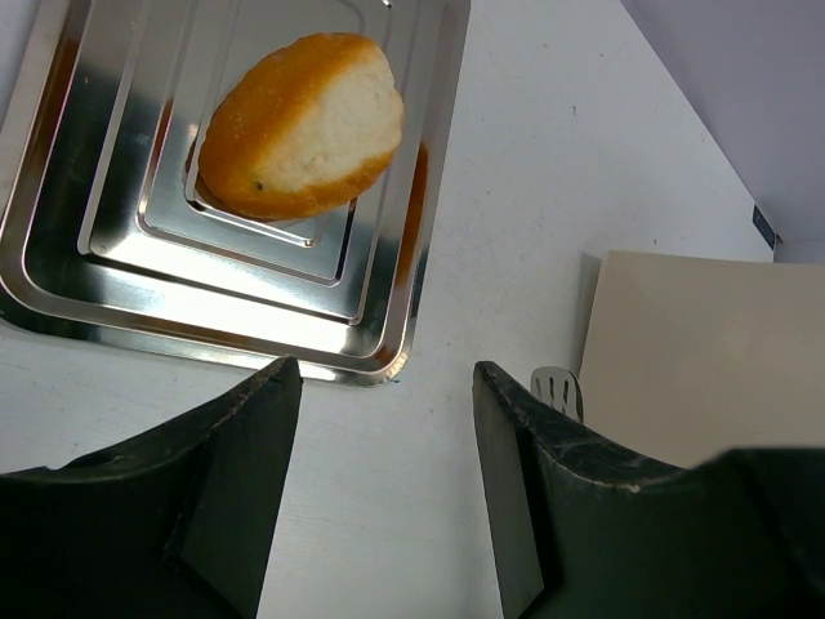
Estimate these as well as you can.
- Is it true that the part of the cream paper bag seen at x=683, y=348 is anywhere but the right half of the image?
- no
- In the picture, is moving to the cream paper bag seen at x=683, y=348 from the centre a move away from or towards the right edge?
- towards
